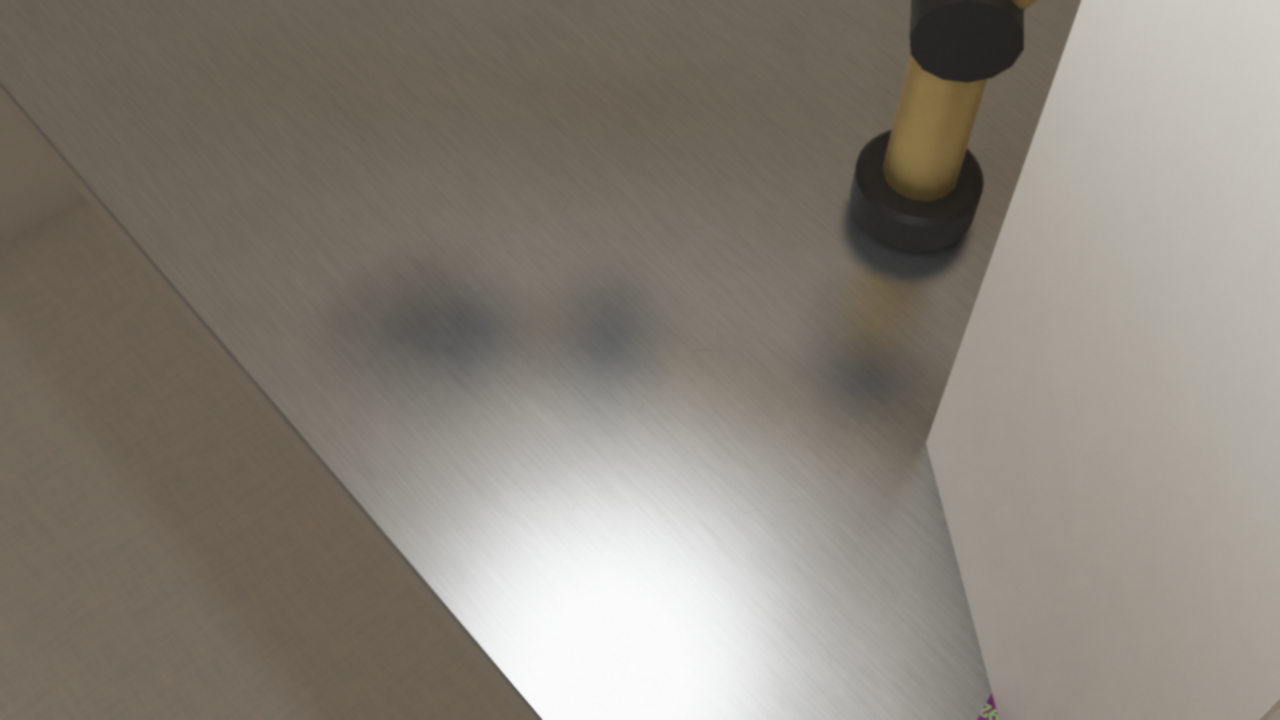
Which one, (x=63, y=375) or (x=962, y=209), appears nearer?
(x=962, y=209)

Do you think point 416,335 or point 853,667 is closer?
point 853,667

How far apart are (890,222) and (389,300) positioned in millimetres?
333

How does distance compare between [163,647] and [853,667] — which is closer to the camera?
[853,667]

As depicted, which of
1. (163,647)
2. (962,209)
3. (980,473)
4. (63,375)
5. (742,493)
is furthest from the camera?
(63,375)

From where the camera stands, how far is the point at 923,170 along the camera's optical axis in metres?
1.056

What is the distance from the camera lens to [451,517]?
98.2 centimetres

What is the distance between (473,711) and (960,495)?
1051 millimetres

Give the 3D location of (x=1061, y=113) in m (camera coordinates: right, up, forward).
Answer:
(0.190, 0.111, 0.740)

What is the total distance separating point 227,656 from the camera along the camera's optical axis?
1.909m

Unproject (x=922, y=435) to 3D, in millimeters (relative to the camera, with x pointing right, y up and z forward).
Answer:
(176, -47, 1024)

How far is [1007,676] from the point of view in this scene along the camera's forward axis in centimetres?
90.0

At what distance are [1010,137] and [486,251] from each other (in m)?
0.380

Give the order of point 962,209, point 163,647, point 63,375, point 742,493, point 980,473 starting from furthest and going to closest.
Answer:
point 63,375 > point 163,647 > point 962,209 > point 742,493 > point 980,473

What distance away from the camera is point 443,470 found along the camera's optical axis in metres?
1.000

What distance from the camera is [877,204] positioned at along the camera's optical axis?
108.1 centimetres

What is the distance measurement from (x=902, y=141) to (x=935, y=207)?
56mm

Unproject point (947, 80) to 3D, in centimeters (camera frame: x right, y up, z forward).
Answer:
(18.5, 16.8, 98.6)

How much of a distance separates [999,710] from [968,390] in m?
0.181

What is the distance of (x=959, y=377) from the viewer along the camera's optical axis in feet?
3.071

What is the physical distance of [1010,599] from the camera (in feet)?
2.893

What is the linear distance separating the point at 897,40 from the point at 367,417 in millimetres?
488

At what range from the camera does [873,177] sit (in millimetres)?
1091
